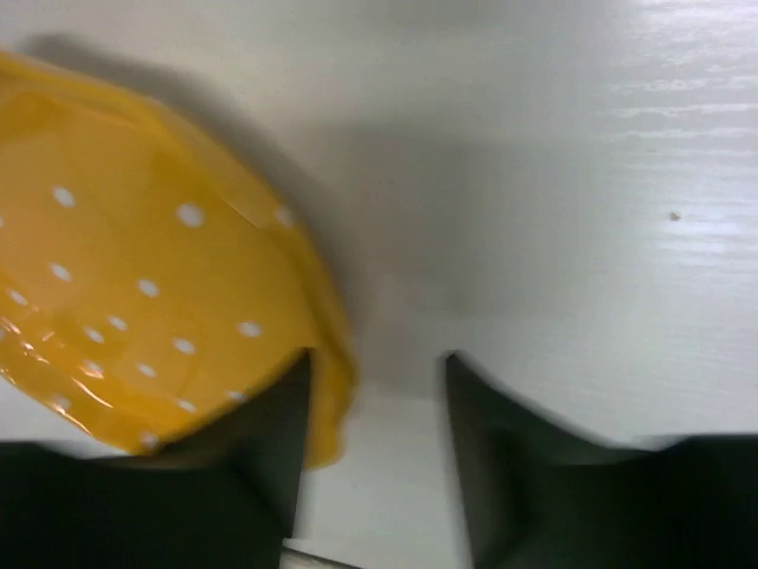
lateral move to align with the orange-yellow dotted plate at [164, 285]: 8.3 centimeters to the left
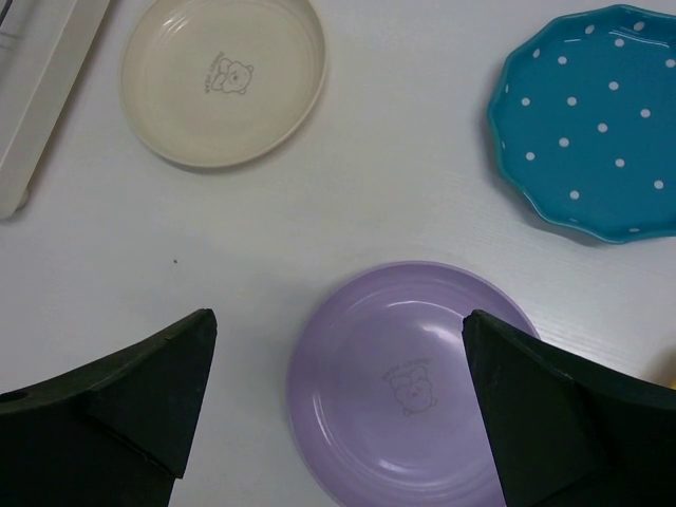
lateral move to align with the blue plate at [583, 108]: 20.2 centimeters to the right
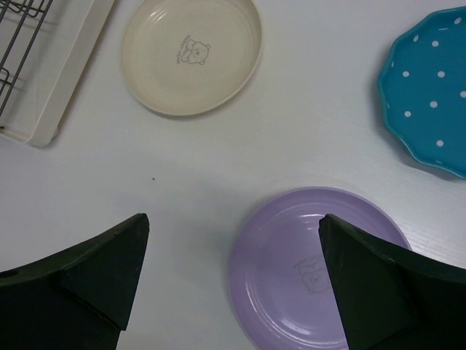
lateral move to align with the cream plate at [191, 51]: 5.8 centimeters to the left
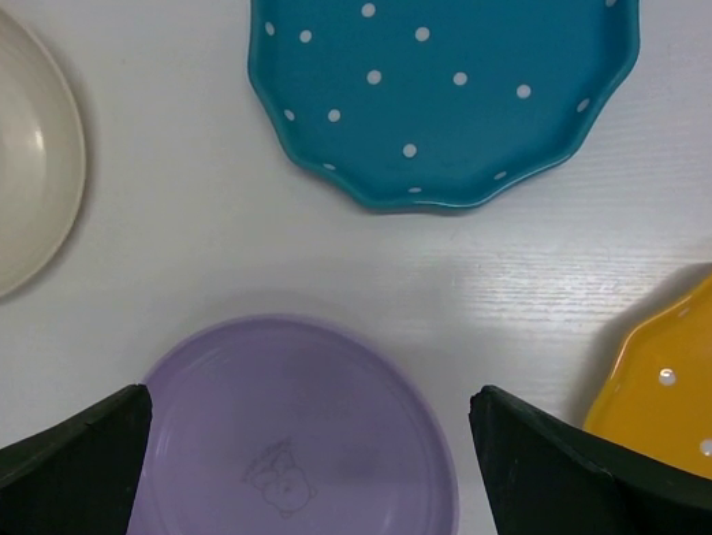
lateral move to align with the lavender plate at [295, 513]: 1.0 centimeters to the left
